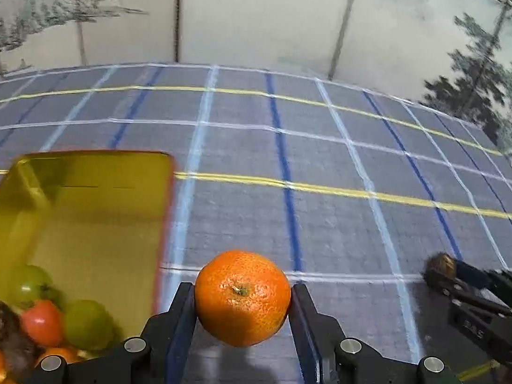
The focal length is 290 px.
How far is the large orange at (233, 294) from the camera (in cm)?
11.2
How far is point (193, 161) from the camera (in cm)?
31.7
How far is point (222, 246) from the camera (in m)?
0.25
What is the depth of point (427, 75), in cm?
71.4
